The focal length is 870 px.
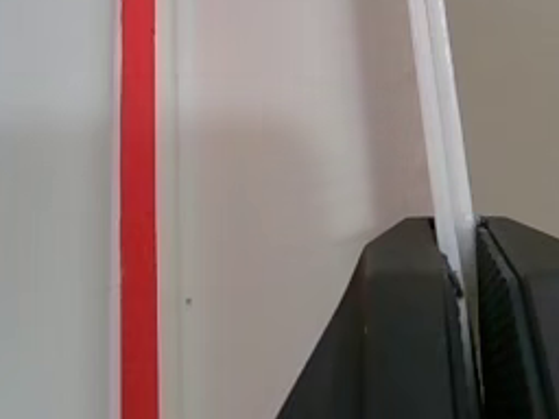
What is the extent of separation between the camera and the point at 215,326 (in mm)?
125

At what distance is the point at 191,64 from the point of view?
13.9cm

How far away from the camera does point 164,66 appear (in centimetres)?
13.9

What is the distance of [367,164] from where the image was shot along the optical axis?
12.6 centimetres

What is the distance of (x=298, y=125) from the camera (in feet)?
0.435

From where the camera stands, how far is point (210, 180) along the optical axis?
133 mm

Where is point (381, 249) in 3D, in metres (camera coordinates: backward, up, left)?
(-0.083, -0.004, -0.010)

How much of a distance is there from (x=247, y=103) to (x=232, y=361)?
0.040 metres

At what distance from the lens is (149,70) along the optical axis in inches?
5.48

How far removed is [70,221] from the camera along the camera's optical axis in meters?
0.133

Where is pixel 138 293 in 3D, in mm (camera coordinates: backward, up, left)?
(-129, -12, 20)

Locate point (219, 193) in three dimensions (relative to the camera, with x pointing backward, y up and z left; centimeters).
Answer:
(-13.2, 0.3, 0.9)

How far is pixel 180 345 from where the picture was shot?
125 mm
